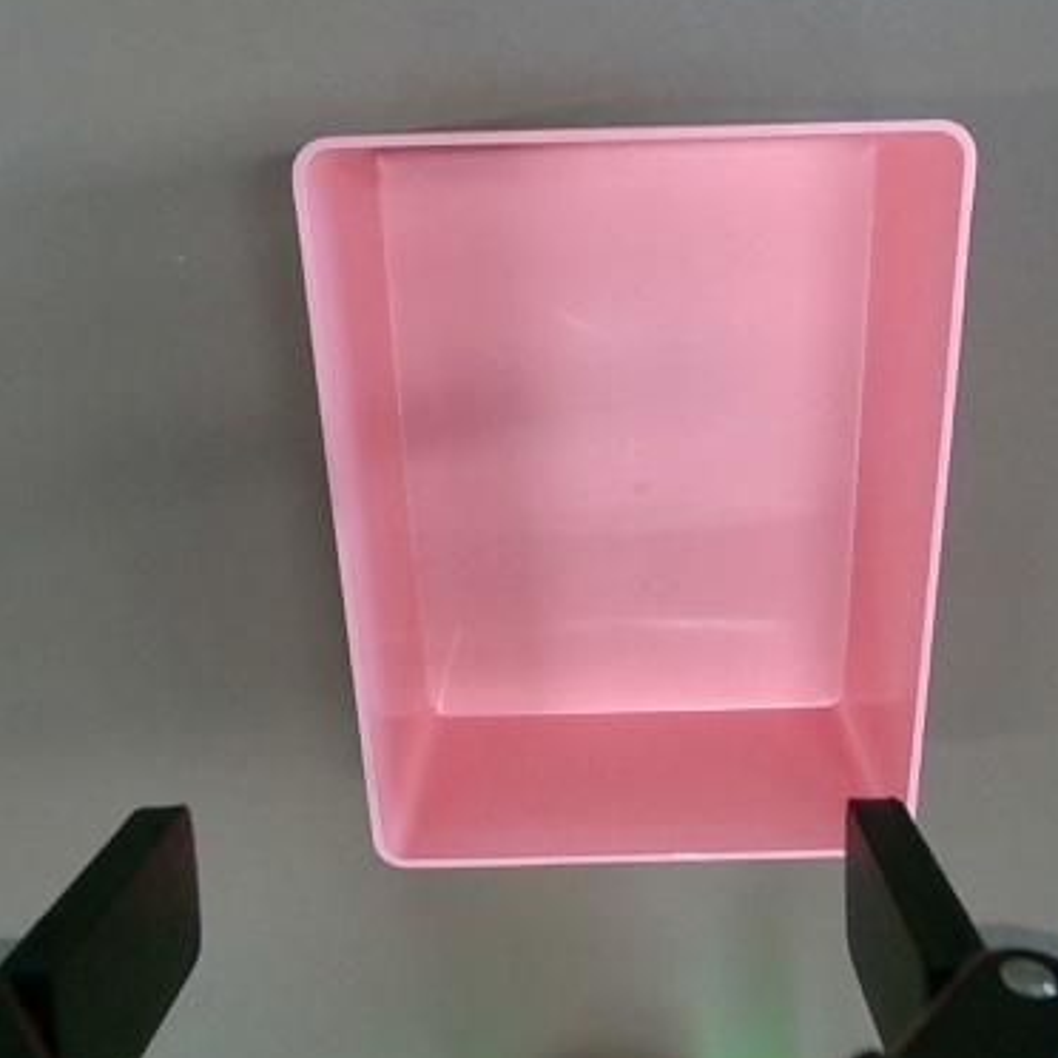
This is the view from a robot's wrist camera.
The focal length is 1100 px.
Any idea how wide the pink bin near (629,501) is? 24.2 centimetres
What distance separates the pink bin near (629,501) from the camera? 53.9 centimetres
